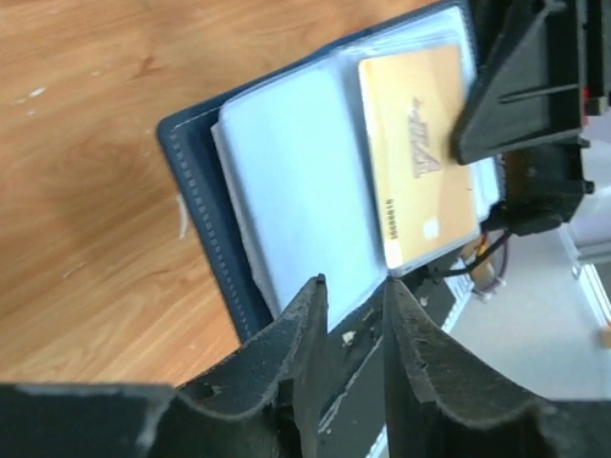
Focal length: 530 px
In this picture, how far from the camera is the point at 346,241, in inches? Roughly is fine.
8 inches.
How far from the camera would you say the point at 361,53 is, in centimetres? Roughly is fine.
20 centimetres.
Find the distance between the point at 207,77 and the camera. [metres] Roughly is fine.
0.39 metres.
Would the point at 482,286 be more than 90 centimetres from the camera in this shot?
No.
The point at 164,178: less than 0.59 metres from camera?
Yes.
